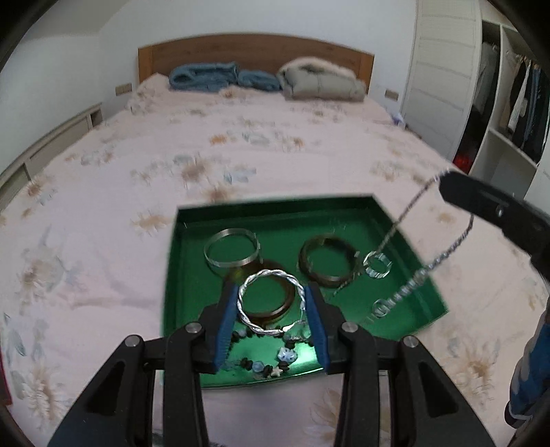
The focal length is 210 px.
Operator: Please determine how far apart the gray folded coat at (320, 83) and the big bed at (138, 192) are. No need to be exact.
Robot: Around 44 inches
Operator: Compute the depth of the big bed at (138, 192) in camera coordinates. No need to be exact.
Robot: Around 13 inches
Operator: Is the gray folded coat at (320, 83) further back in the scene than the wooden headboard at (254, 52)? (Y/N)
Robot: N
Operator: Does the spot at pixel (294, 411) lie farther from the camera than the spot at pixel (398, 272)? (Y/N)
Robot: N
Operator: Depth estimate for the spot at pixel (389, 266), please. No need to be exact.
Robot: Around 10 inches
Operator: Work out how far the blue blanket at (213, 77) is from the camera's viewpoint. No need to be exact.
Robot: Around 38 inches
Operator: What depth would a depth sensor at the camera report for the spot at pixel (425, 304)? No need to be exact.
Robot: Around 8 inches
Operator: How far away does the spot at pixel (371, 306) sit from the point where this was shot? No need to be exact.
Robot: Around 8 inches
